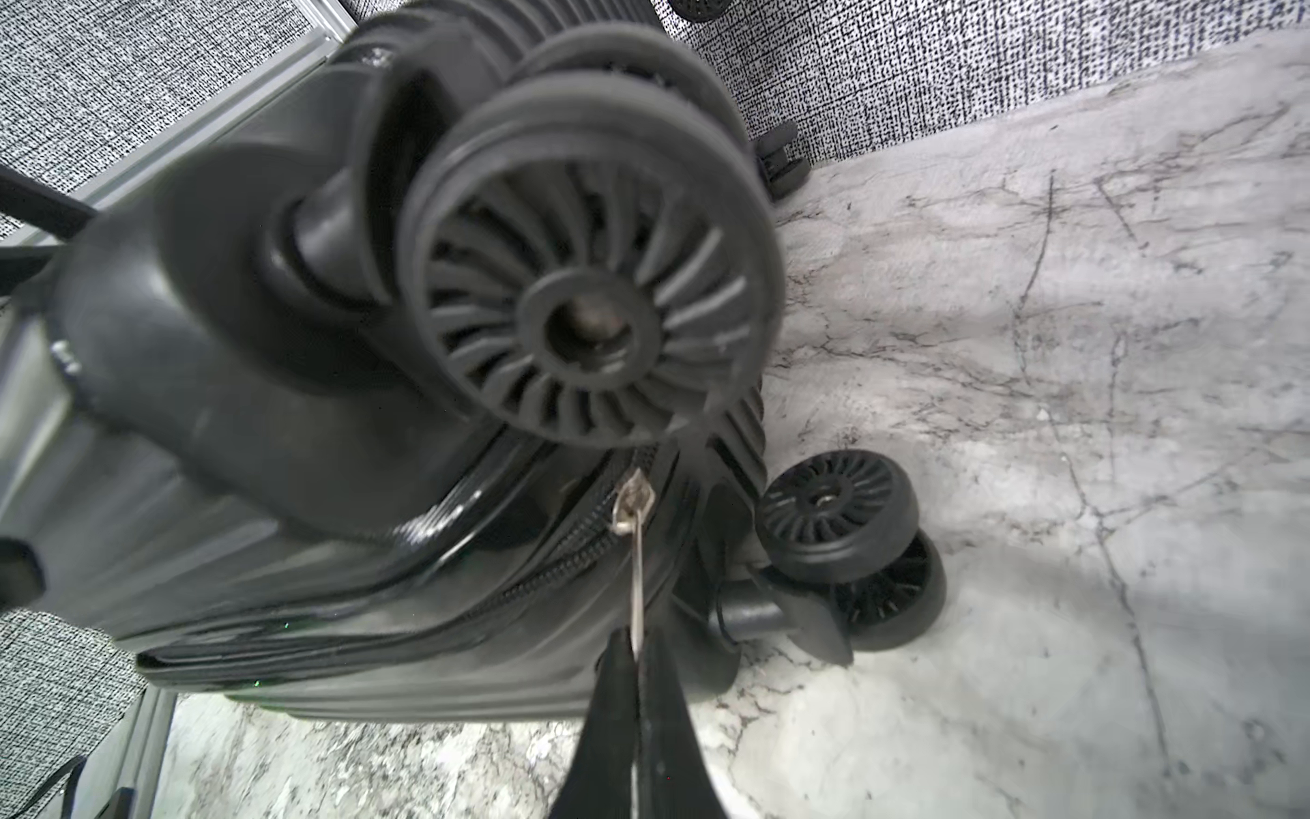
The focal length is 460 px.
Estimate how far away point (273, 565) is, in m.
0.08
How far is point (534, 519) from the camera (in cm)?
9.6
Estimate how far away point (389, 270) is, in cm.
6.4
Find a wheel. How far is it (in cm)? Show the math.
Pixel: (839, 507)
Edge pixels: (762, 545), (912, 490)
Span in pixels = sqrt((912 - 762)^2 + (545 - 490)^2) = 160 px
True span ≈ 4.6 cm
Distance from the camera = focal length * true span / span in pixels = 460 * 4.6 / 160 = 13.2 cm
